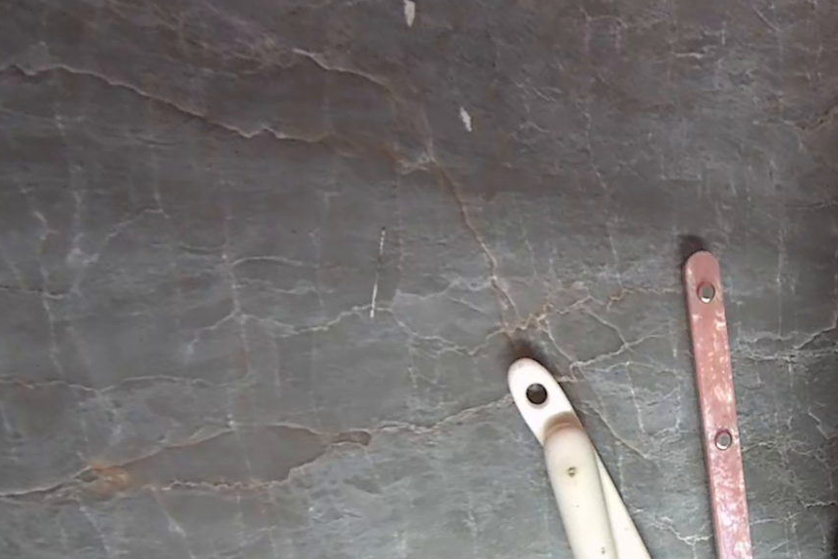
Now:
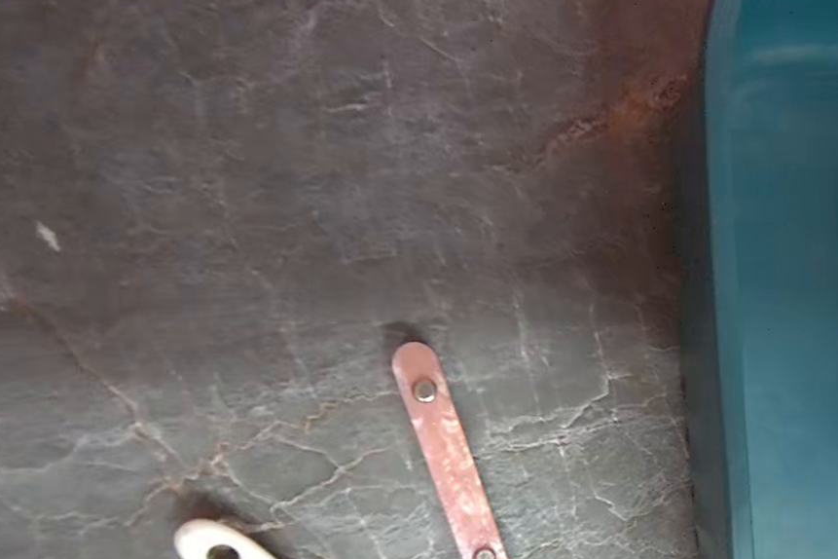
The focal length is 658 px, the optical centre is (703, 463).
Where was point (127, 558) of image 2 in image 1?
[465, 381]
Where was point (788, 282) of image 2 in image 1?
out of view
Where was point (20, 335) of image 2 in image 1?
[432, 191]
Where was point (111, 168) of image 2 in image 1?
[518, 75]
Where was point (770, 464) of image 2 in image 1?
out of view
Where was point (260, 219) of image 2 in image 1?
[610, 133]
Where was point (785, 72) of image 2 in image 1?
out of view
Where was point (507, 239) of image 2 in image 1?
[785, 182]
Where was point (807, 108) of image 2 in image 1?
out of view
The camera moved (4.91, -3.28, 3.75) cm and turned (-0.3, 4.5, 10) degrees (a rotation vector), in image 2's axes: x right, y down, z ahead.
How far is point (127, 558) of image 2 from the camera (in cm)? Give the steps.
Match in image 1: (465, 381)
Lens distortion: small
Without the rotation = (465, 381) rotated by (0.3, -4.5, -10) degrees = (393, 423)
Parallax in x = 393 - 127 = 266 px
Pixels from centre = 393 - 703 = -310 px
Depth = (focal length * move right - pixels from centre * move ahead) / parallax = (658 * 4.91 - (-310) * 3.75) / 266 = (3230.78 - (-1162.5)) / 266 = 4393.28 / 266 = 16.5 cm
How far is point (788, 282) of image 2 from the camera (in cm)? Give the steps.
Match in image 1: out of view, so can't triangulate
Depth ≈ 21.2 cm
